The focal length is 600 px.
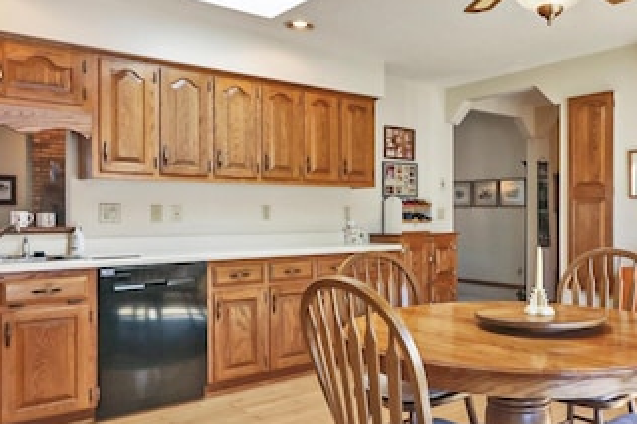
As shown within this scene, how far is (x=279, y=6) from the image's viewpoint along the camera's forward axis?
3902 millimetres

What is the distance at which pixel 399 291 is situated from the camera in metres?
3.59

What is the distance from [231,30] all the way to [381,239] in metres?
2.04

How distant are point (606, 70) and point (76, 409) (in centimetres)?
423

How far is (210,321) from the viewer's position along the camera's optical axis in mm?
3979

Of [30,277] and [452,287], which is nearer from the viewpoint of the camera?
[30,277]

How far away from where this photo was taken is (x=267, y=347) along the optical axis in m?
4.21

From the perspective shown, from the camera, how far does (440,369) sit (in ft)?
5.00

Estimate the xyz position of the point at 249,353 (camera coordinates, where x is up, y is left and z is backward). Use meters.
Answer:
(-0.95, 0.42, -4.14)

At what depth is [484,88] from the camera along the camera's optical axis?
549cm

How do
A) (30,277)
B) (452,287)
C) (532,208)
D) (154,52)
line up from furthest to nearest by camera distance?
(532,208), (452,287), (154,52), (30,277)

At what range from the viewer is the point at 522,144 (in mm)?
7275

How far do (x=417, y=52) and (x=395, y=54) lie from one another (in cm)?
19

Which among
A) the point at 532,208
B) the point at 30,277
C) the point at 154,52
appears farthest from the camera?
the point at 532,208

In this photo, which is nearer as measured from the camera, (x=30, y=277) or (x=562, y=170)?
(x=30, y=277)

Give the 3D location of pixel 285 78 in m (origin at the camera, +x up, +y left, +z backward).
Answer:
(0.97, 0.20, -4.57)

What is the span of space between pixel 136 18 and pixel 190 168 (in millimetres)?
961

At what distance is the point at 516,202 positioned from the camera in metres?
7.34

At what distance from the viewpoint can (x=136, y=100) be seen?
4.08 metres

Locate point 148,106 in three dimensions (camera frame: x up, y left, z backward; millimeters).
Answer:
(663, 1028, -4120)

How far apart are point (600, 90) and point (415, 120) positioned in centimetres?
182

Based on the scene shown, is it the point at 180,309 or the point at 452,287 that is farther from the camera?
the point at 452,287

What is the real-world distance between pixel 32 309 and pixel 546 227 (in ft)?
17.6
